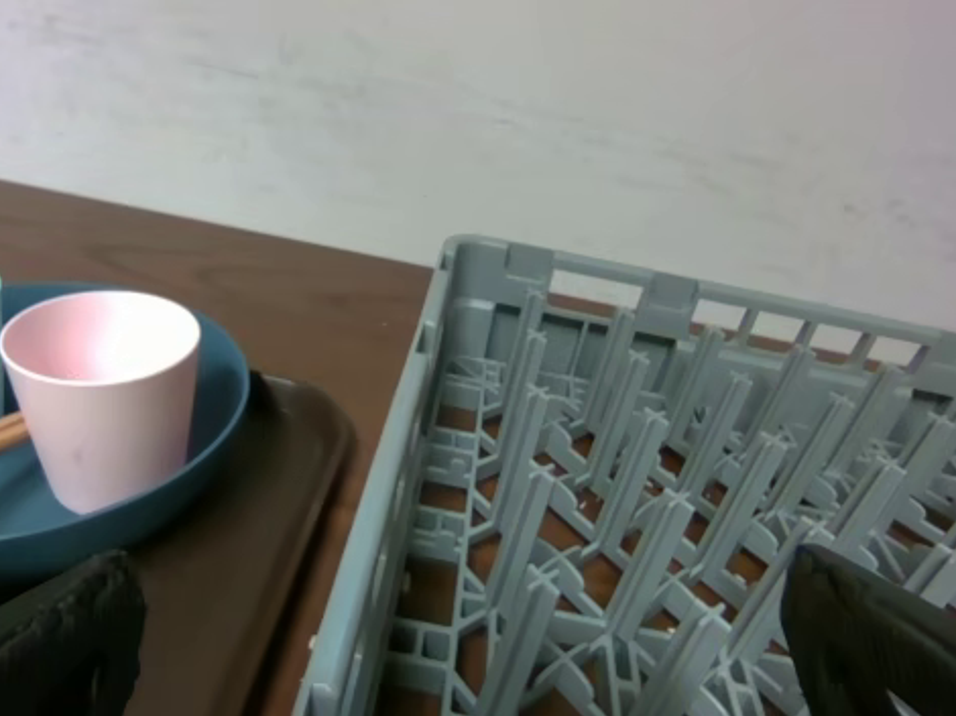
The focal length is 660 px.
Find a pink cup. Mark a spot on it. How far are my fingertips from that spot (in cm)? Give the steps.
Where the fingertips would meet: at (446, 605), depth ≈ 9.5 cm
Pink cup: at (98, 346), depth ≈ 30.3 cm
Forward = object depth - fingertip depth = 30.3 - 9.5 = 20.8 cm
Right of the fingertips ≈ -16.1 cm
Down from the fingertips ≈ -4.2 cm
Straight-line distance = sqrt(forward^2 + right^2 + down^2) = sqrt(20.8^2 + (-16.1)^2 + (-4.2)^2) = 26.6 cm
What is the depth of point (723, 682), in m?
0.261
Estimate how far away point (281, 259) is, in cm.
57.3
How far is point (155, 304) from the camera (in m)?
0.298
